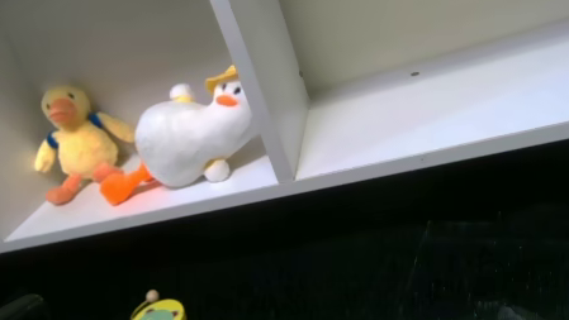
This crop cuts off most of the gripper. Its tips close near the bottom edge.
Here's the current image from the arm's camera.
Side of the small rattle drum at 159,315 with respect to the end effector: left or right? left
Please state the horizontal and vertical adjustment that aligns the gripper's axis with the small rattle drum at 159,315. 8.2 cm to the left / 20.3 cm down
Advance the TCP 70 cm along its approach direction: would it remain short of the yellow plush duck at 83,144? no
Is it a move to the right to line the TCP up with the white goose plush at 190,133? no
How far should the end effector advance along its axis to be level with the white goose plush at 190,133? about 24.7 cm
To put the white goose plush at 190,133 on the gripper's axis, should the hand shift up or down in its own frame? down
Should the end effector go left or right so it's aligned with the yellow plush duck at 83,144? left
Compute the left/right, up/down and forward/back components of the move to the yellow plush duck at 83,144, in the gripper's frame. 19.1 cm to the left / 11.0 cm down / 34.7 cm forward
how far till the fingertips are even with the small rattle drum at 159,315 about 18.8 cm
